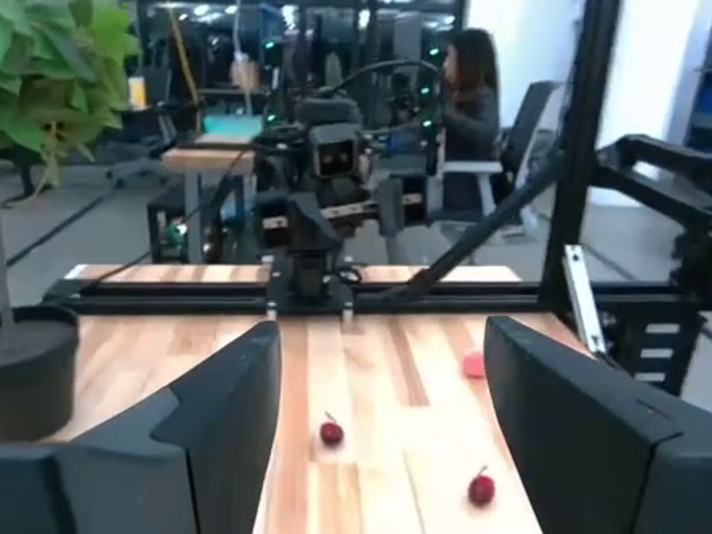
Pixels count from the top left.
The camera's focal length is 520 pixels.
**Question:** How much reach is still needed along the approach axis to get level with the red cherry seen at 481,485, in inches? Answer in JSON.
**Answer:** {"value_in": 9.8}

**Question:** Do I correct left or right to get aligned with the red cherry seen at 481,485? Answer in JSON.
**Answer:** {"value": "right"}

